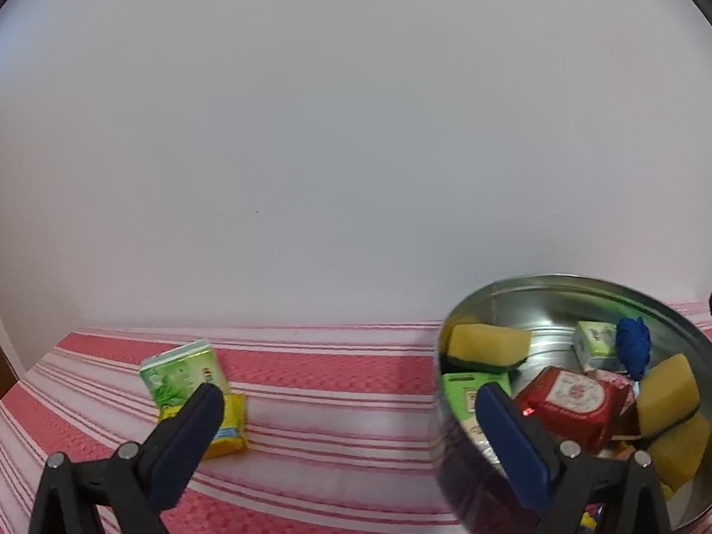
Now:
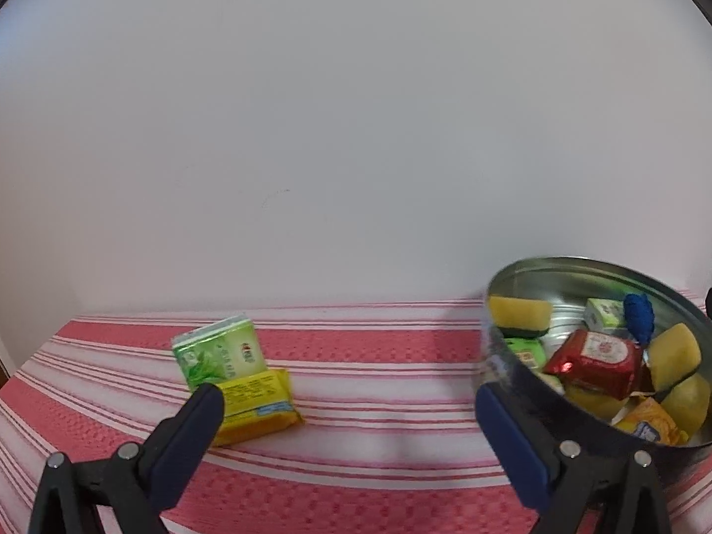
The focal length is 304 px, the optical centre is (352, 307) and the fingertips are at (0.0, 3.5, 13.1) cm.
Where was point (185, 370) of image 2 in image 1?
[152, 391]
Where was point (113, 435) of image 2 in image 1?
[93, 446]
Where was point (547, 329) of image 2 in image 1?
[525, 359]
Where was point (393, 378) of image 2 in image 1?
[349, 408]
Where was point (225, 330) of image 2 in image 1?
[188, 355]
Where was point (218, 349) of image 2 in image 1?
[181, 372]
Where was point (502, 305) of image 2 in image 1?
[467, 336]
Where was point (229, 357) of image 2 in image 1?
[191, 381]
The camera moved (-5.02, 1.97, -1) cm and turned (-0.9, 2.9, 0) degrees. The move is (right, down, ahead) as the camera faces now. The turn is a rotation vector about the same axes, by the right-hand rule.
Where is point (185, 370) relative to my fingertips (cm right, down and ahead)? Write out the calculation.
Same point in image 1: (152, 391)
Lens distortion: too large to triangulate
Depth ≈ 21.7 cm
Right of the camera ≈ -13.6 cm
Down from the camera ≈ 5.2 cm
Offset = (right, down, depth) − fingertips = (-13.6, 5.2, 21.7) − (0.0, 3.5, 13.1) = (-13.6, 1.7, 8.6) cm
Between the fingers? no
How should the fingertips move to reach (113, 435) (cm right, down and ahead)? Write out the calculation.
Same point in image 1: (93, 446)
Lens distortion: too large to triangulate
Depth ≈ 19.3 cm
Right of the camera ≈ -21.7 cm
Down from the camera ≈ 11.7 cm
Offset = (right, down, depth) − fingertips = (-21.7, 11.7, 19.3) − (0.0, 3.5, 13.1) = (-21.7, 8.2, 6.2) cm
Between the fingers? no
